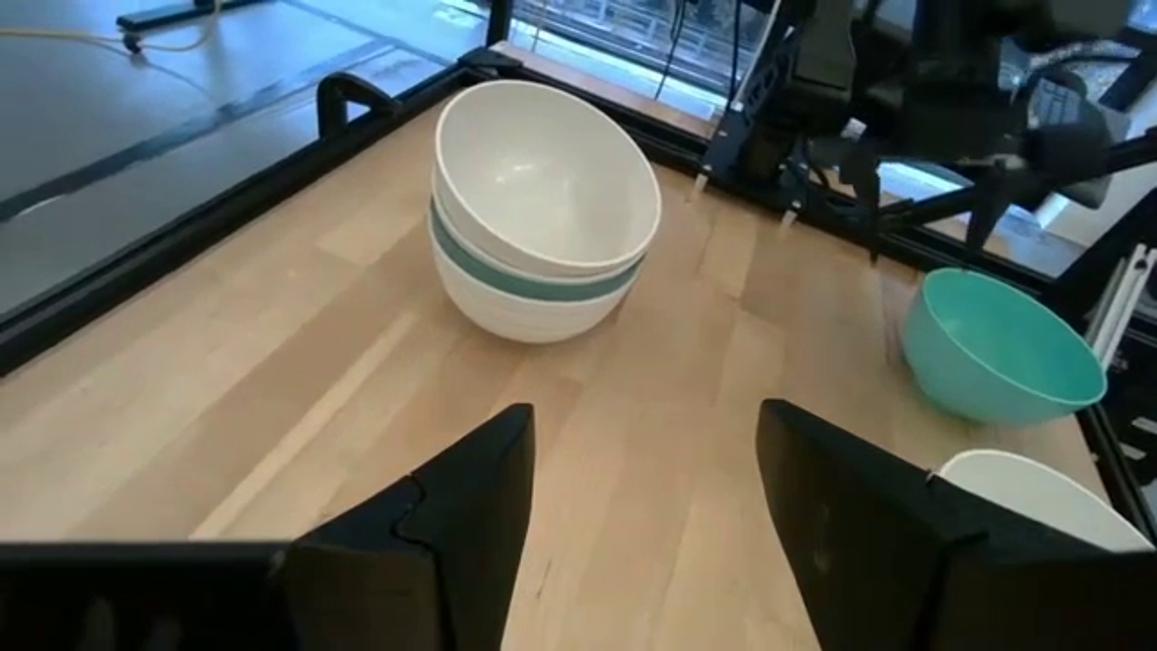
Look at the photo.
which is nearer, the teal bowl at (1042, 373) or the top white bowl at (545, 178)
the top white bowl
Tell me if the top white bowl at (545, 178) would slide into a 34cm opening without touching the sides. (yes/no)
yes
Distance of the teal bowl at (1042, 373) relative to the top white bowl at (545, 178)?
44.6cm
